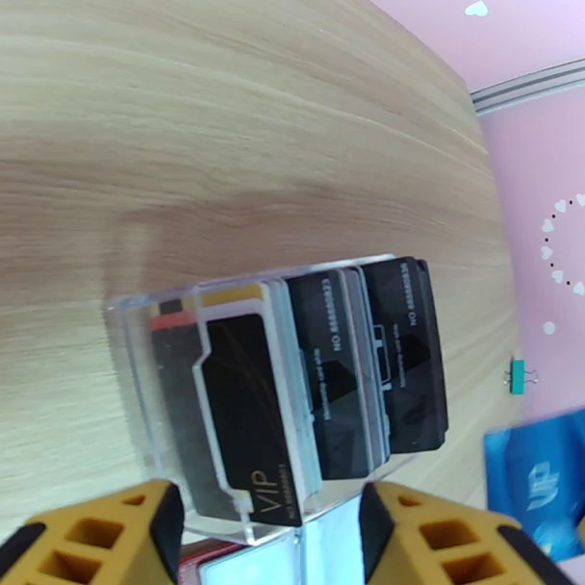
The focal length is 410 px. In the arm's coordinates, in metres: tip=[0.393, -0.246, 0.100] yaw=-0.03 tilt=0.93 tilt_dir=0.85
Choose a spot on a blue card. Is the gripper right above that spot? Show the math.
Blue card: pixel (546, 466)
Where the gripper would land: (130, 443)
Gap right in the image ~ 0.096 m
Gap up in the image ~ -0.010 m
Image right, in the arm's axes = (cos(yaw), sin(yaw)) = (cos(-0.03), sin(-0.03)) = (1.000, -0.030)
Image up, in the arm's axes = (-sin(yaw), cos(yaw)) = (0.030, 1.000)
Move = gap right * image right + gap up * image up = 0.096 * (1.000, -0.030) + (-0.010) * (0.030, 1.000) = (0.096, -0.013) m
Goal = tip + move = (0.393, -0.246) + (0.096, -0.013) = (0.489, -0.259) m
Length of the move = sqrt(0.096**2 + (-0.013)**2) = 0.097 m
Lined up (within 0.02 m)? 0.097 >= 0.02, so no
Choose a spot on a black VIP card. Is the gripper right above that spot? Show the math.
Black VIP card: pixel (396, 283)
Where the gripper would land: (130, 443)
Gap right in the image ~ 0.085 m
Gap up in the image ~ 0.069 m
Image right, in the arm's axes = (cos(yaw), sin(yaw)) = (cos(-0.03), sin(-0.03)) = (1.000, -0.030)
Image up, in the arm's axes = (-sin(yaw), cos(yaw)) = (0.030, 1.000)
Move = gap right * image right + gap up * image up = 0.085 * (1.000, -0.030) + 0.069 * (0.030, 1.000) = (0.087, 0.066) m
Goal = tip + move = (0.393, -0.246) + (0.087, 0.066) = (0.480, -0.180) m
Length of the move = sqrt(0.087**2 + 0.066**2) = 0.109 m
Lined up (within 0.02 m)? 0.109 >= 0.02, so no
